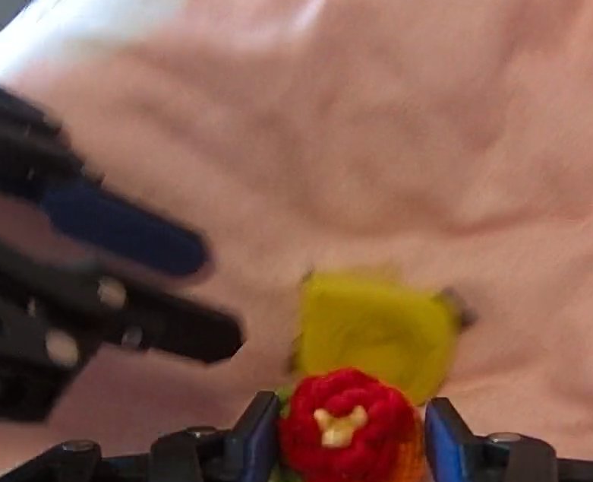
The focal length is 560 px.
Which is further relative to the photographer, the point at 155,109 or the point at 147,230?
the point at 155,109

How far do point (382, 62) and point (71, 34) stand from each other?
4.46 inches

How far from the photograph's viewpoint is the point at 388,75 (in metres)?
0.191

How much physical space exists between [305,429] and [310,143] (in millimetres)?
103

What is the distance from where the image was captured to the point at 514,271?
19.2 cm

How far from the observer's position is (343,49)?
190 mm

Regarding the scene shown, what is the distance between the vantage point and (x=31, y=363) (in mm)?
91

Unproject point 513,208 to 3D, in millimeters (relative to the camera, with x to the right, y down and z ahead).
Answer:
(78, -12, 197)

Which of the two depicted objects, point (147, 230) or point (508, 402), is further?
point (508, 402)

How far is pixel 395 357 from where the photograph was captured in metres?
0.175

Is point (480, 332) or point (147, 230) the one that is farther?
point (480, 332)

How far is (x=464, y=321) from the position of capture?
7.39 inches

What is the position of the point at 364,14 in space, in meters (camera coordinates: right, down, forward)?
(0.022, -0.079, 0.188)

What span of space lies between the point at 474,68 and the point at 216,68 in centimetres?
8.9

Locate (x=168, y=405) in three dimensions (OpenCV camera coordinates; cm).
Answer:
(-4.5, 5.6, 18.9)

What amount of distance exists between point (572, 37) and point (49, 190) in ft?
0.630

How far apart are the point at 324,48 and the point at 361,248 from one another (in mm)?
72

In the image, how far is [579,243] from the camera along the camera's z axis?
7.40 inches

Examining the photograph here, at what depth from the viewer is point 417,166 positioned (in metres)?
0.198

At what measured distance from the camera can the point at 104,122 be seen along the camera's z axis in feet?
0.612

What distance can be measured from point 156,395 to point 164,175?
0.074 m
